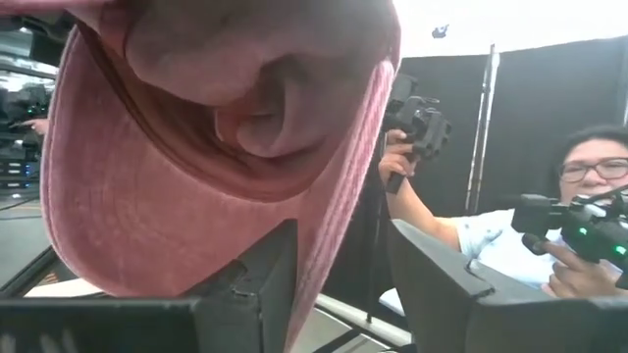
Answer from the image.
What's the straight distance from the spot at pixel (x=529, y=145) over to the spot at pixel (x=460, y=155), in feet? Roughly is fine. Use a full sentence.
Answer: The vector from the spot at pixel (x=529, y=145) to the spot at pixel (x=460, y=155) has a length of 1 ft.
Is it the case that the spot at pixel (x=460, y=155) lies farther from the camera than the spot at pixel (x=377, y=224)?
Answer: Nope
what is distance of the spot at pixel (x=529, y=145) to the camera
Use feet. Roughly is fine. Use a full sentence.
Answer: Seen from the camera, the spot at pixel (x=529, y=145) lies at a depth of 5 ft.
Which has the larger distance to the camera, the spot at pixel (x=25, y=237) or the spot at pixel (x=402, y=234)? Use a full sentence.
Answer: Of the spot at pixel (x=25, y=237) and the spot at pixel (x=402, y=234), the more remote from the camera is the spot at pixel (x=25, y=237).
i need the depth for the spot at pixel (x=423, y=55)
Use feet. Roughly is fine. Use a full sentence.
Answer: The z-distance from the camera to the spot at pixel (x=423, y=55) is 6 ft.
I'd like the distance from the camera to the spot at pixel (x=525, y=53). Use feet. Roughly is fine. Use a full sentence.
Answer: The distance from the camera to the spot at pixel (x=525, y=53) is 5 ft.
